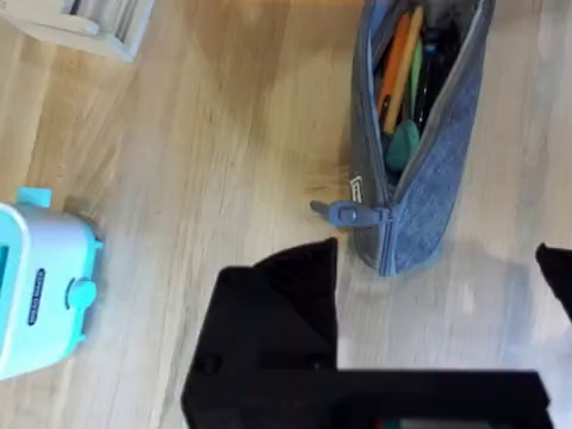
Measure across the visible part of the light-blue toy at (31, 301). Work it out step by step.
Actual span ~ 14.5 cm
Edges: (31, 188), (31, 371)
Span in the image = 371 - 188 = 183 px
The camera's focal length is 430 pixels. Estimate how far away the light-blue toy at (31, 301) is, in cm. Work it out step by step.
Depth = focal length * actual span / span in the image = 430 * 14.5 / 183 = 34.1 cm
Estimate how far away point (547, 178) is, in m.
0.37
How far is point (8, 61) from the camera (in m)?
0.44
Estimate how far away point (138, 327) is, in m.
0.40
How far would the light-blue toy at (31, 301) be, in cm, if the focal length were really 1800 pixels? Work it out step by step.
Depth = focal length * actual span / span in the image = 1800 * 14.5 / 183 = 142.6 cm
